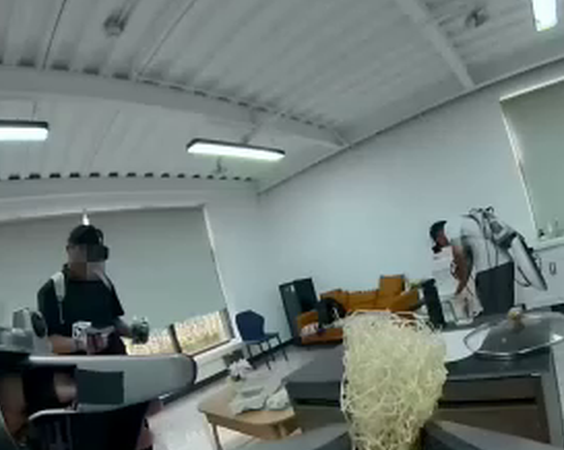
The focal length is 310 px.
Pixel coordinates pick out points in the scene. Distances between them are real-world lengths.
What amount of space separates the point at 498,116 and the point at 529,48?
0.855 m

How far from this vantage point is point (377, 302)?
3876 mm

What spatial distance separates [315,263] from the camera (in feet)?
16.296

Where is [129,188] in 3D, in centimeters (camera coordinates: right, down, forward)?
(-203.7, -49.8, 433.4)

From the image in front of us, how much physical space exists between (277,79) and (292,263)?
3.085 metres

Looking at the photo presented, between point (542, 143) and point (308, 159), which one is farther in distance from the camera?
point (308, 159)

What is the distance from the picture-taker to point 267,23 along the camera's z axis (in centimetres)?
223.2

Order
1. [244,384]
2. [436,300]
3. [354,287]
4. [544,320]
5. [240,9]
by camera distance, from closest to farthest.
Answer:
[544,320] → [436,300] → [244,384] → [240,9] → [354,287]

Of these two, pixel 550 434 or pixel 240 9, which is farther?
pixel 240 9

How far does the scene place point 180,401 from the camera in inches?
142.46

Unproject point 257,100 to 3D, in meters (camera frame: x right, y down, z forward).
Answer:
(-0.290, -1.256, 3.257)

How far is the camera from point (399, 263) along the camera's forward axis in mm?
3907

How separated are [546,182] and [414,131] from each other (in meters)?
1.777

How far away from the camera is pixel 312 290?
4.953 meters

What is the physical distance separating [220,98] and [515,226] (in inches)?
133.93

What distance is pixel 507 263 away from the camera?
184.0 centimetres

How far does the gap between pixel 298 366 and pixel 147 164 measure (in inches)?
124.09

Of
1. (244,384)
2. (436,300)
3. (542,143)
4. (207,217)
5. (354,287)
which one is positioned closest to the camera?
(436,300)

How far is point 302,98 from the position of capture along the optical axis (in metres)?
3.355

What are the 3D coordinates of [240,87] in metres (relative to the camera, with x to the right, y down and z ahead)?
(-0.427, -1.269, 2.995)

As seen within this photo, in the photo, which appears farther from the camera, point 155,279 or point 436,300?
point 155,279

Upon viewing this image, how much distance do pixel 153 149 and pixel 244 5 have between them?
2239 millimetres

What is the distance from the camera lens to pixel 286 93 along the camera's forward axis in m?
3.226
